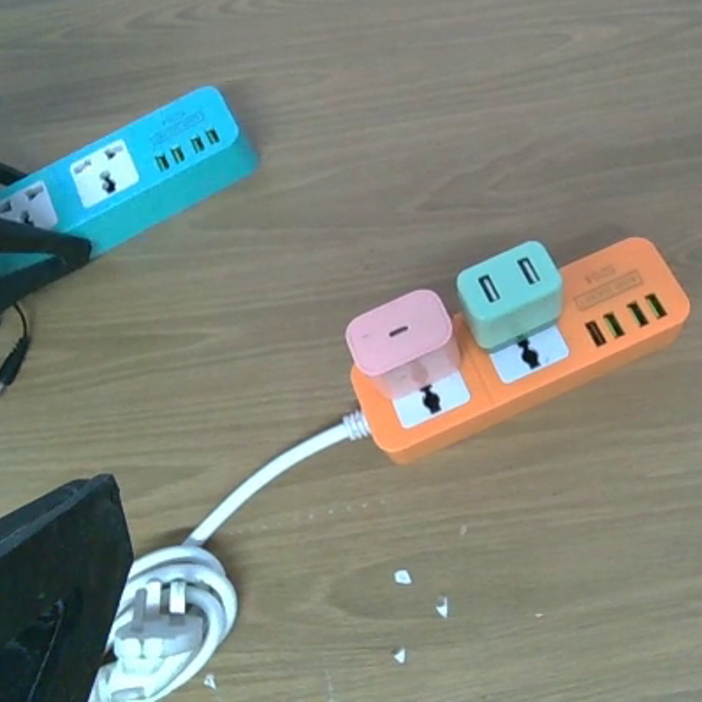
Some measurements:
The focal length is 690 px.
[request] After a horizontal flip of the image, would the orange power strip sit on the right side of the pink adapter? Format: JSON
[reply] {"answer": "no"}
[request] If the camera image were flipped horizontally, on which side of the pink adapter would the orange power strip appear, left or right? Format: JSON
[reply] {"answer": "left"}
